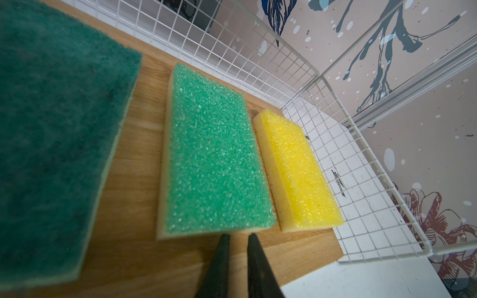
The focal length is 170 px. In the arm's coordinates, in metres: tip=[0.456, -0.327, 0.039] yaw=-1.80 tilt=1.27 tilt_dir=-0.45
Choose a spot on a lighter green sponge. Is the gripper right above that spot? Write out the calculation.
Lighter green sponge: pixel (214, 154)
Where the gripper would land: (236, 242)
Error right in the image ≈ -0.025 m
Error up in the image ≈ 0.040 m
Image right, in the arm's axes = (cos(yaw), sin(yaw)) = (cos(-1.80), sin(-1.80)) = (-0.227, -0.974)
Image up, in the arm's axes = (-sin(yaw), cos(yaw)) = (0.974, -0.227)
Move = error right × image right + error up × image up = -0.025 × (-0.227, -0.974) + 0.040 × (0.974, -0.227) = (0.045, 0.015) m
Goal = tip + move = (0.456, -0.327) + (0.045, 0.015) = (0.501, -0.312) m
Length of the move = √(0.045² + 0.015²) = 0.047 m
Lined up (within 0.02 m)? 0.047 ≥ 0.02, so no
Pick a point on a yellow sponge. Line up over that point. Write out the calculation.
Yellow sponge: pixel (297, 170)
Where the gripper would land: (236, 242)
Error right in the image ≈ 0.061 m
Error up in the image ≈ 0.061 m
Image right, in the arm's axes = (cos(yaw), sin(yaw)) = (cos(-1.80), sin(-1.80)) = (-0.227, -0.974)
Image up, in the arm's axes = (-sin(yaw), cos(yaw)) = (0.974, -0.227)
Move = error right × image right + error up × image up = 0.061 × (-0.227, -0.974) + 0.061 × (0.974, -0.227) = (0.046, -0.073) m
Goal = tip + move = (0.456, -0.327) + (0.046, -0.073) = (0.502, -0.400) m
Length of the move = √(0.046² + (-0.073)²) = 0.086 m
Lined up already (within 0.02 m)? 0.086 ≥ 0.02, so no
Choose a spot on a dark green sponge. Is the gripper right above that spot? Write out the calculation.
Dark green sponge: pixel (51, 142)
Where the gripper would land: (236, 242)
Error right in the image ≈ -0.089 m
Error up in the image ≈ 0.016 m
Image right, in the arm's axes = (cos(yaw), sin(yaw)) = (cos(-1.80), sin(-1.80)) = (-0.227, -0.974)
Image up, in the arm's axes = (-sin(yaw), cos(yaw)) = (0.974, -0.227)
Move = error right × image right + error up × image up = -0.089 × (-0.227, -0.974) + 0.016 × (0.974, -0.227) = (0.036, 0.083) m
Goal = tip + move = (0.456, -0.327) + (0.036, 0.083) = (0.492, -0.244) m
Length of the move = √(0.036² + 0.083²) = 0.090 m
Lined up (within 0.02 m)? 0.090 ≥ 0.02, so no
